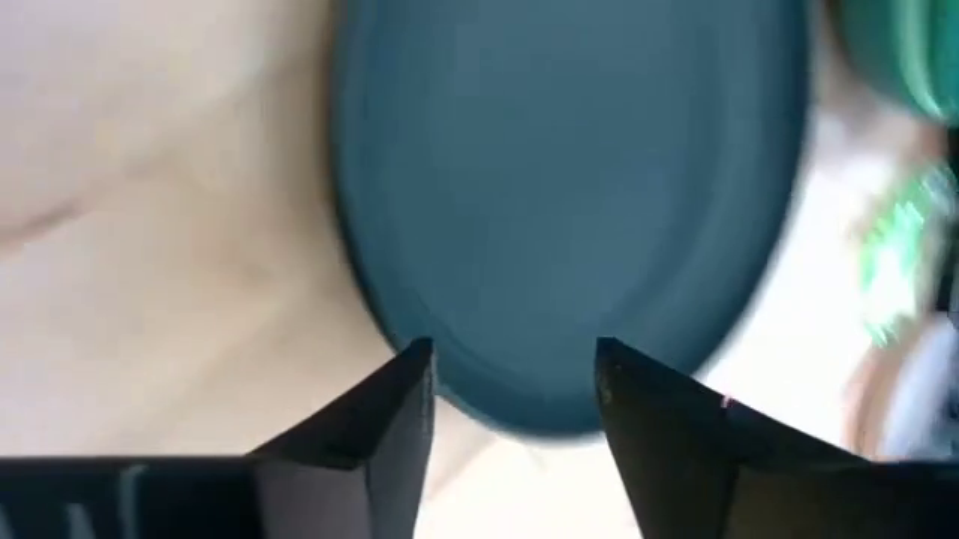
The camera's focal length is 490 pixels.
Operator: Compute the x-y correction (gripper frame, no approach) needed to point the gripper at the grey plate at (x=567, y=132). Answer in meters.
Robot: right by 0.022 / up by 0.042
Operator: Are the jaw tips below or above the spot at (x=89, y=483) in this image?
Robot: above
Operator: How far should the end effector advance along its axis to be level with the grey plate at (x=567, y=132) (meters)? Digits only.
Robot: 0.087
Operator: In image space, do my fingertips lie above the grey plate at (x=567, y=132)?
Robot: no
